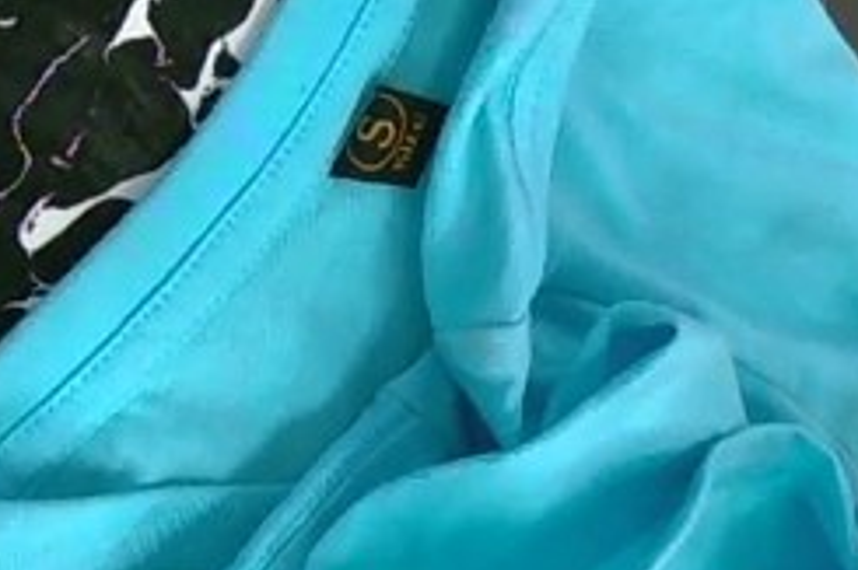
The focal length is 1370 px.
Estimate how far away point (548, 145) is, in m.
0.233
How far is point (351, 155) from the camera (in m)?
0.227
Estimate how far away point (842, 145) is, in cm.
28.9
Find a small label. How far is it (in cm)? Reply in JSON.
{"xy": [397, 127], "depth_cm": 23.0}
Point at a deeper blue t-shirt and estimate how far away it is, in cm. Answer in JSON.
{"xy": [688, 316], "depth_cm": 24.6}
